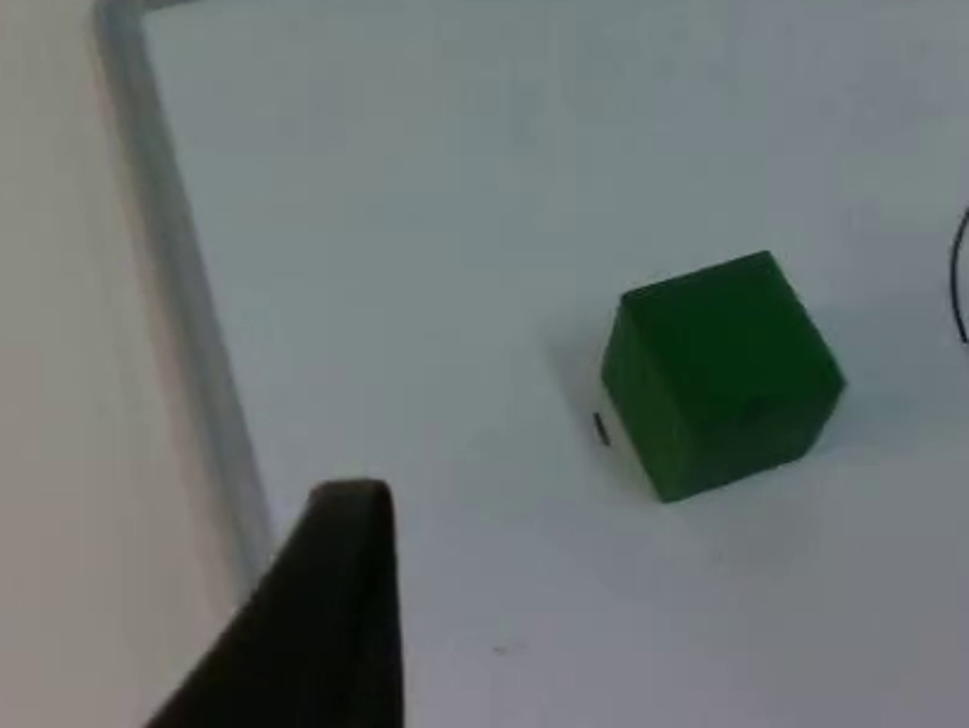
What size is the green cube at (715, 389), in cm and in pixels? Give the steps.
True size ≈ 6.5 cm
Edge pixels: (677, 276), (745, 478)
Size in pixels = √((745 - 677)² + (478 - 276)²) = 213 px
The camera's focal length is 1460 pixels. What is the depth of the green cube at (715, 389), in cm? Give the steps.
Distance from the camera = focal length × true size / size in pixels = 1460 × 6.5 / 213 = 44.6 cm
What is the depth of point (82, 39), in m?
0.553
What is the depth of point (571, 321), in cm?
47.8
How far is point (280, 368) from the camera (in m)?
0.462
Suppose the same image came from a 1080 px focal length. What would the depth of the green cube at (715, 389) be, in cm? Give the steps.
Distance from the camera = focal length × true size / size in pixels = 1080 × 6.5 / 213 = 33.0 cm
